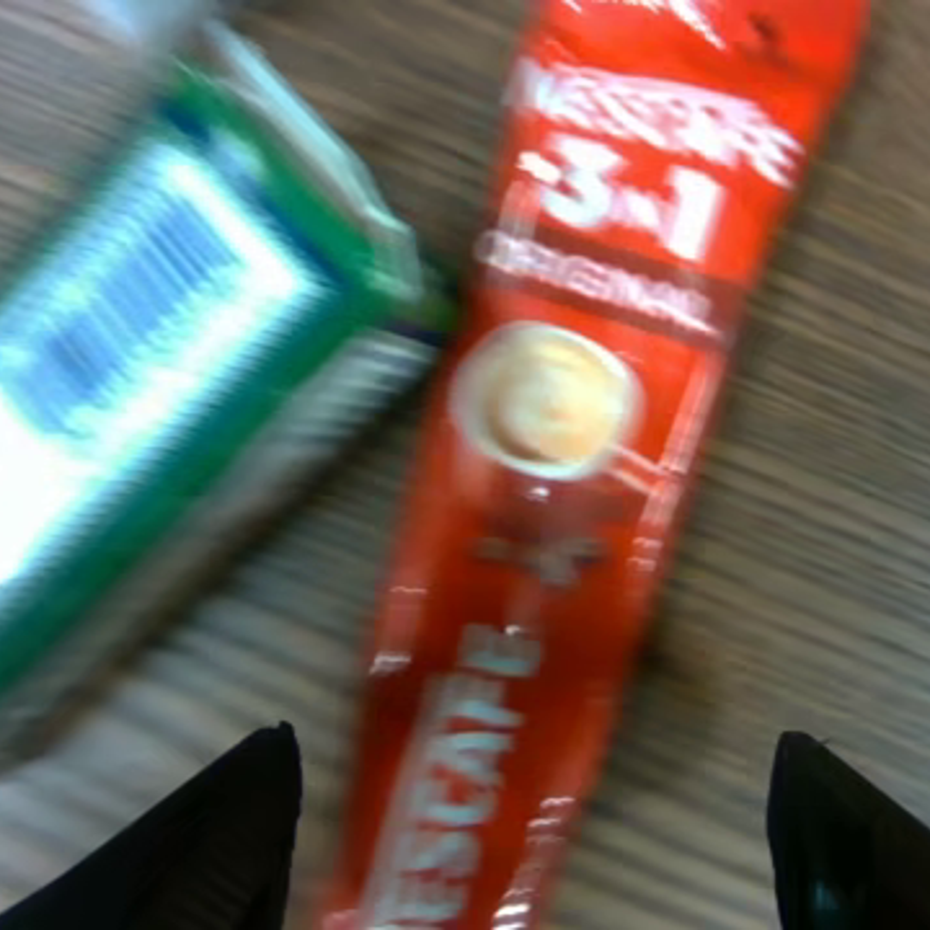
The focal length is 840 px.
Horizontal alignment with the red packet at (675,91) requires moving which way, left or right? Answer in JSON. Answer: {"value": "right"}
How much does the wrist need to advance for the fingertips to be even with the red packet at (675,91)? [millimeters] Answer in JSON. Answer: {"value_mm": 24}
